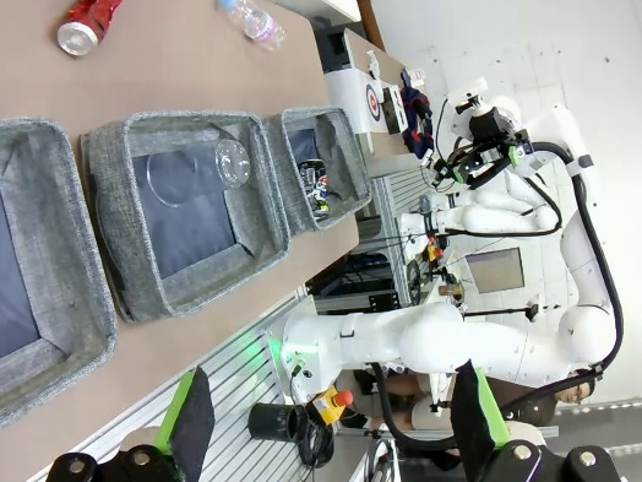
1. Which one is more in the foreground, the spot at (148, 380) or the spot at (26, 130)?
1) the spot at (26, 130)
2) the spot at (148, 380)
1)
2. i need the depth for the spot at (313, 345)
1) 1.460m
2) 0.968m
2)
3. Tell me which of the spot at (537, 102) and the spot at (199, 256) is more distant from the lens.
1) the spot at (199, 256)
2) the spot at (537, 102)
2)
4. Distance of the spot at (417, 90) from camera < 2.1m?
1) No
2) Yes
1)
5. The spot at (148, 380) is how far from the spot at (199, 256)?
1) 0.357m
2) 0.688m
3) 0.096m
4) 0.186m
4)
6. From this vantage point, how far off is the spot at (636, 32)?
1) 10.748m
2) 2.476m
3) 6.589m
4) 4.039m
2)
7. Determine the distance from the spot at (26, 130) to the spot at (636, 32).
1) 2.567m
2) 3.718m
2)
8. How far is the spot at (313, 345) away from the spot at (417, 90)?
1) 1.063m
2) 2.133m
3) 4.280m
2)
